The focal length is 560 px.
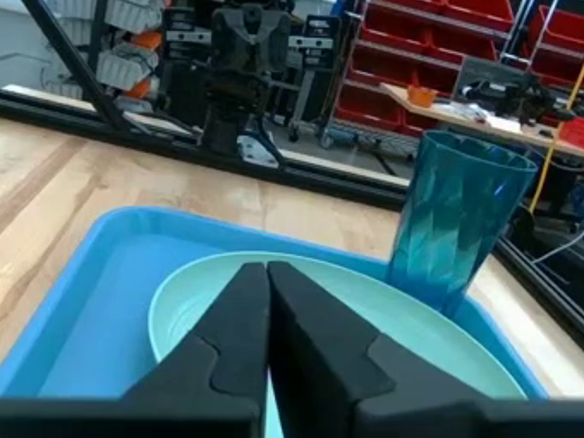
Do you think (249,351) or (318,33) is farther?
(318,33)

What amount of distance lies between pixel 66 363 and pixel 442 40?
3.81m

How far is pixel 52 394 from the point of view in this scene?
0.29 m

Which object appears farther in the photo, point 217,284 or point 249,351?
point 217,284

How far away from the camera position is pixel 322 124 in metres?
3.76

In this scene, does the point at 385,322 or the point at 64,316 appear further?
the point at 385,322

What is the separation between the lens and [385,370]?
0.220 ft

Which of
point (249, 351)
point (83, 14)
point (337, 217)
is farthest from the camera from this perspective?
point (83, 14)

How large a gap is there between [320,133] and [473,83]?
49.11 inches

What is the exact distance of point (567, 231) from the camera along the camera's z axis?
361.4 cm

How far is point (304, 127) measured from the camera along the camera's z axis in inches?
147.77

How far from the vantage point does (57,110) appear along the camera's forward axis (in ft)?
2.38

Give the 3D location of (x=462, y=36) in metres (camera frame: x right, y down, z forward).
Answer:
(1.094, -1.191, 3.746)

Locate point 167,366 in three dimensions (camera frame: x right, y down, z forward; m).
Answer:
(-0.015, 0.017, 0.065)

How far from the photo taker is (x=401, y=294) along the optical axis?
45.4cm

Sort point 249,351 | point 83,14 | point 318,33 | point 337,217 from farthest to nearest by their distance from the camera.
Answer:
point 83,14 > point 337,217 > point 318,33 > point 249,351

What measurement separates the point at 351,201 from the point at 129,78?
2348 mm

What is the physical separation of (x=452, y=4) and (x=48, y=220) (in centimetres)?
370.9

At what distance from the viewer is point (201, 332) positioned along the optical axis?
0.07 meters

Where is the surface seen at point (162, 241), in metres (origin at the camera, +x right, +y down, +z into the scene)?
(-0.119, 0.020, 0.498)

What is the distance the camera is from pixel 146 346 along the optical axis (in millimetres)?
358

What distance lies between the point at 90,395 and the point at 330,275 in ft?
0.72

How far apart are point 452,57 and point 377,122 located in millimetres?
616
